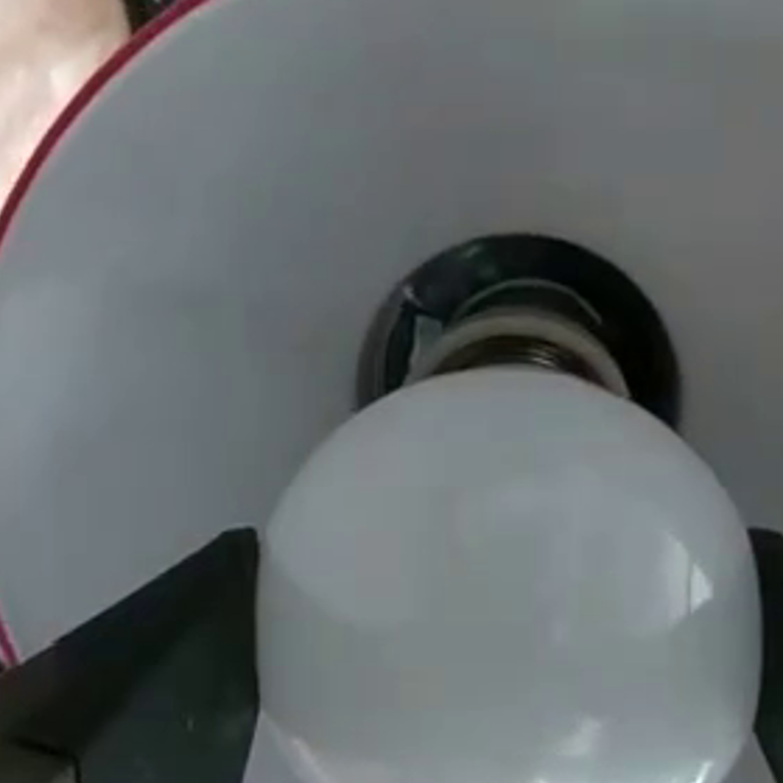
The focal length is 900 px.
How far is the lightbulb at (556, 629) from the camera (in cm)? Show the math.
Real span ≈ 5.0 cm
Edges: (258, 629), (759, 629)
Span in pixels = 759 - 258 = 501 px
Distance from the camera = focal length × real span / span in pixels = 900 × 5.0 / 501 = 9.0 cm
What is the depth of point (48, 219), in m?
0.108
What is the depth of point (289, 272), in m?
0.125
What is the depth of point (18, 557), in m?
0.127
